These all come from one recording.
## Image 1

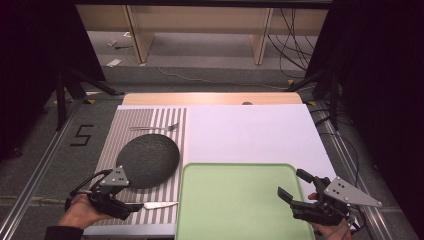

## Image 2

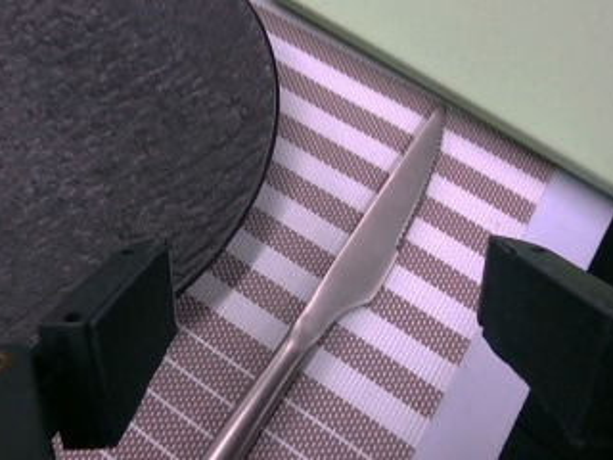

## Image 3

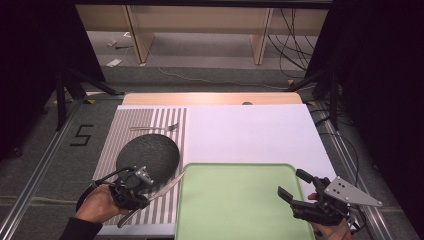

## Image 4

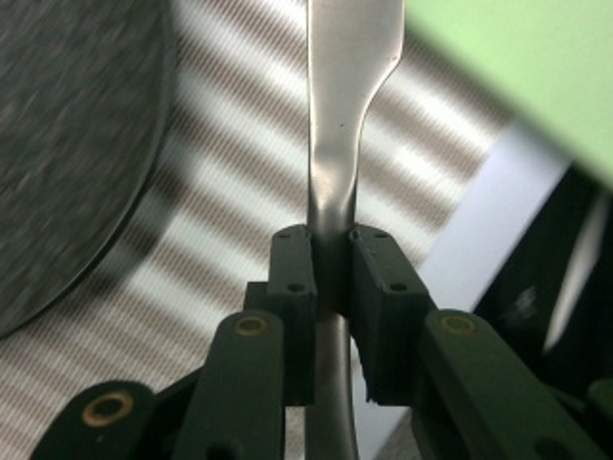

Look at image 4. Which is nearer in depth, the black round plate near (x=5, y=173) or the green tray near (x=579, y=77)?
The black round plate is nearer the lens.
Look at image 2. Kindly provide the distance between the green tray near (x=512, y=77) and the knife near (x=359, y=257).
Roughly 120 millimeters in a straight line.
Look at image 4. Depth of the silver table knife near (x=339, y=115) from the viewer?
About 95 millimeters.
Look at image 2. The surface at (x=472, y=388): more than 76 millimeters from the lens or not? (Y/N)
Y.
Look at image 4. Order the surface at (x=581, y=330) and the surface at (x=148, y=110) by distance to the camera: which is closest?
the surface at (x=148, y=110)
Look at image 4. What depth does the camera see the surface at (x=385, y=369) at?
I'd estimate 72 millimeters.
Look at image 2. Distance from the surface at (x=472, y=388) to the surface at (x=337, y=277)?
It comes to 68 millimeters.
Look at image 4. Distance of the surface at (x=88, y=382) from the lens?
Roughly 158 millimeters from the viewpoint.
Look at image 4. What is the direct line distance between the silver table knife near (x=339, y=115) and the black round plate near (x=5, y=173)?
Around 126 millimeters, point to point.
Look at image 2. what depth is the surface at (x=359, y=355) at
Approximately 168 millimeters.
